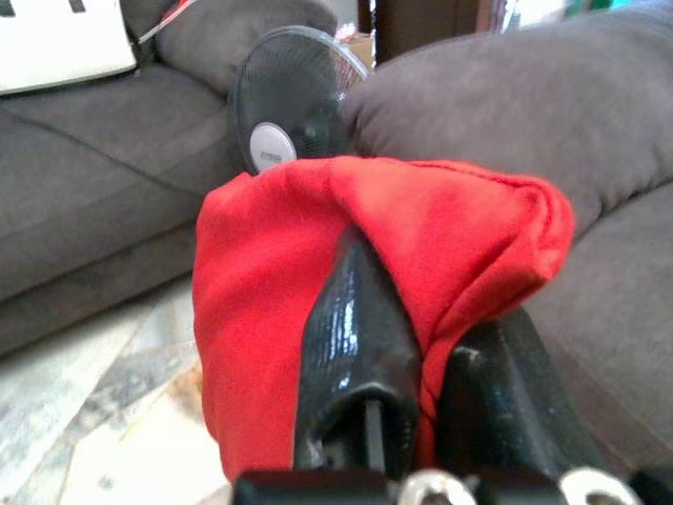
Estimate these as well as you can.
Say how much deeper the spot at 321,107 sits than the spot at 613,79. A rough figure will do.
232 mm.
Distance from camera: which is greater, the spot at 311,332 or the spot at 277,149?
The spot at 277,149 lies farther out.
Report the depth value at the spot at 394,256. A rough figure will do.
Maybe 63 mm.
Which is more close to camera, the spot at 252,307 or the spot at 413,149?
The spot at 252,307, by the look of it.
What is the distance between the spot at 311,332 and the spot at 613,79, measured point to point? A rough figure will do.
Straight line: 528 mm.
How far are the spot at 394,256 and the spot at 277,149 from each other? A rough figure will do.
Straight line: 635 mm.
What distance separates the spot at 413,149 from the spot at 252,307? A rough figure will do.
It's about 312 mm.
